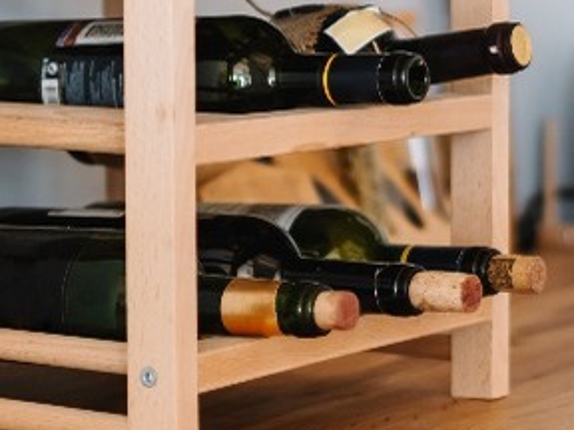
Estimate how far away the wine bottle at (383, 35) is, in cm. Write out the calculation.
Opposite edges: (270, 20), (533, 50)
Real span: about 15.6 cm
Span in pixels = sqrt((533 - 270)^2 + (50 - 20)^2) = 265 px
Focal length: about 2000 px
Depth = focal length * real span / span in pixels = 2000 * 15.6 / 265 = 117.7 cm
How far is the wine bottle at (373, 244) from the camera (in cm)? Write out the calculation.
Opposite edges: (201, 205), (547, 277)
Real span: about 22.0 cm
Span in pixels = sqrt((547 - 201)^2 + (277 - 205)^2) = 353 px
Depth = focal length * real span / span in pixels = 2000 * 22.0 / 353 = 124.6 cm
